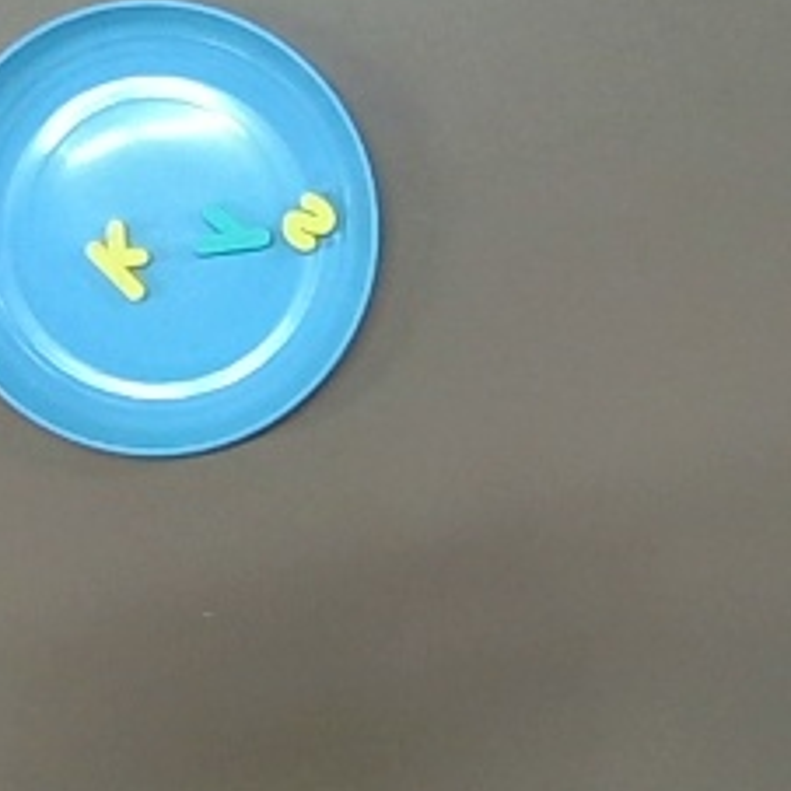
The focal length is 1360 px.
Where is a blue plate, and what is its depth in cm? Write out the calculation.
Location: (155, 239)
Edges: (154, 1), (154, 453)
Span in the image = 453 - 1 = 452 px
Physical span ≈ 19.7 cm
Depth = focal length * physical span / span in the image = 1360 * 19.7 / 452 = 59.3 cm
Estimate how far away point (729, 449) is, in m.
0.620
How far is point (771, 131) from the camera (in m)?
0.603
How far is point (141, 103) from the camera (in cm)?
60.0
